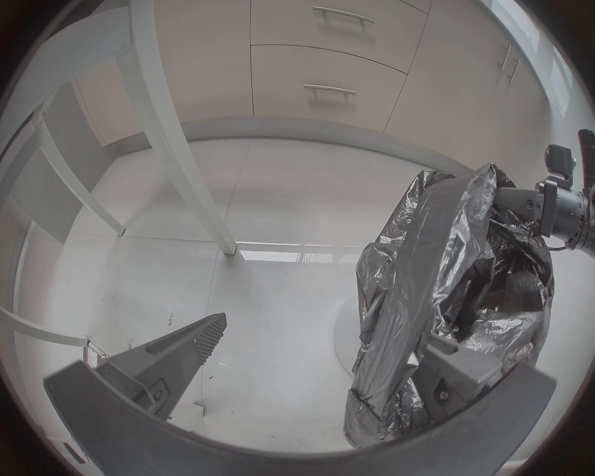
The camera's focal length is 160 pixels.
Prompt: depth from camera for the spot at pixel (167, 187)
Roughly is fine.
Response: Maybe 17 in.

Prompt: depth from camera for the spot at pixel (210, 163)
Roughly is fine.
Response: Maybe 19 in.

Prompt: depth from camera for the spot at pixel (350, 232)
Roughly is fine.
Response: Maybe 15 in.

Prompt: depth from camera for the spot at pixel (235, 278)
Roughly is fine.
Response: Maybe 12 in.

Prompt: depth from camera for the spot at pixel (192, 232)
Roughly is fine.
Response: Maybe 14 in.

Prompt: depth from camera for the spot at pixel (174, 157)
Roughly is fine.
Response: Maybe 5 in.

